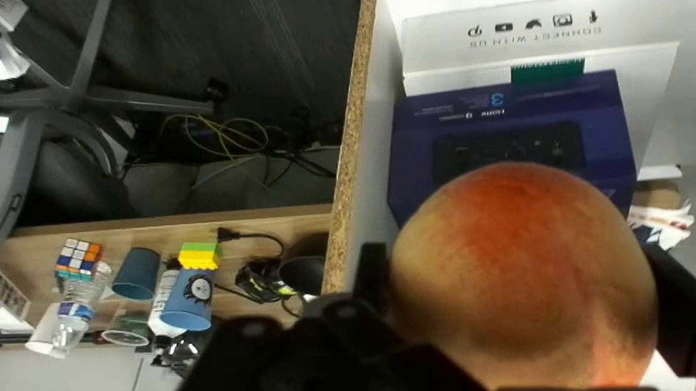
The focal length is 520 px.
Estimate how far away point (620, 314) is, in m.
0.13
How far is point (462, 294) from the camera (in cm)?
13.0
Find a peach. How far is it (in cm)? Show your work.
Position in the image: (522, 285)
Edge pixels: (390, 277), (651, 273)
Apparent size = √((651 − 390)² + (277 − 273)²) = 261 px
Physical size ≈ 7.0 cm
Depth = focal length × physical size ÷ apparent size = 520 × 7.0 ÷ 261 = 13.9 cm
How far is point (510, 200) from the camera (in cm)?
13.9
